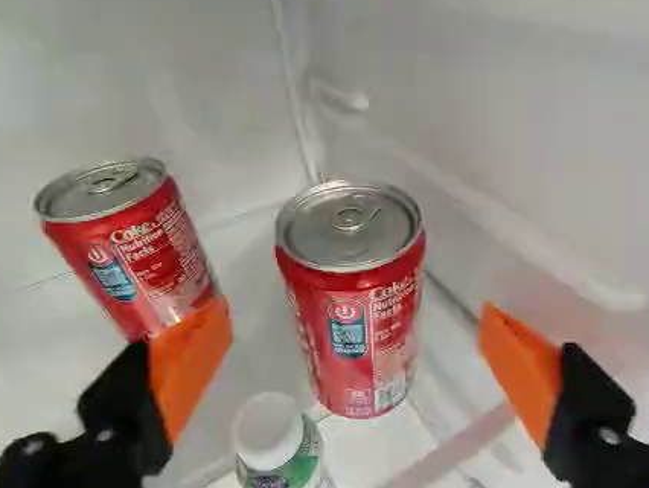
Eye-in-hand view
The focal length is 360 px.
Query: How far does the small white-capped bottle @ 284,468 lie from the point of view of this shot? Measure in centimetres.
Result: 21.4 cm.
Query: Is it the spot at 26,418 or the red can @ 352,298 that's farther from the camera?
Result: The spot at 26,418.
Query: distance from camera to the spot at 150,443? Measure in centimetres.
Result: 12.1 cm.
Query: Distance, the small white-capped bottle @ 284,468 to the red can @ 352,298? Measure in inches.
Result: 5.9 in.
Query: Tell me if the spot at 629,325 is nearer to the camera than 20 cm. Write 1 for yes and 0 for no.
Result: 1
